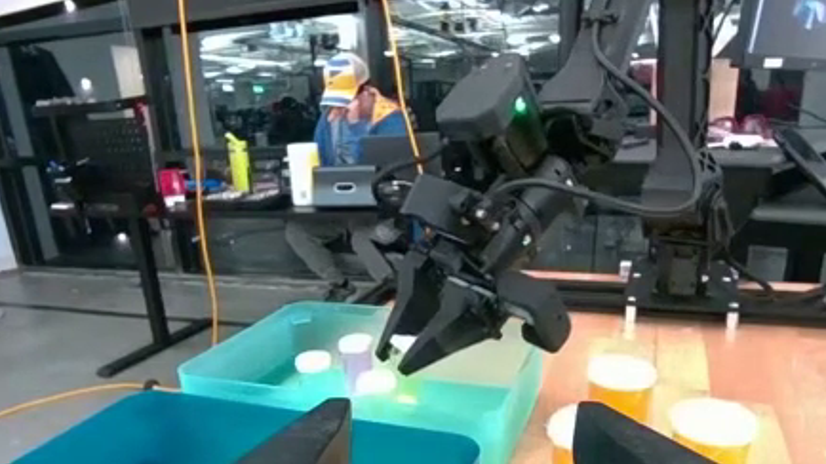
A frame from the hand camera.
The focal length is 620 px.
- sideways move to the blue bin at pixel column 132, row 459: 20.9 centimeters to the left
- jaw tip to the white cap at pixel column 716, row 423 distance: 32.2 centimeters
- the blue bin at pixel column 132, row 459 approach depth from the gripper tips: 27.9 centimeters
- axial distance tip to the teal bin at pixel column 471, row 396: 40.0 centimeters
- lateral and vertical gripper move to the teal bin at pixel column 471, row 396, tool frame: 4.2 centimeters to the right, 19.2 centimeters down
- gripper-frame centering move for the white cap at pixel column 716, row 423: 17.6 centimeters to the right, 12.9 centimeters down
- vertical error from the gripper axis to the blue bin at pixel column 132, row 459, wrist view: 18.2 centimeters down
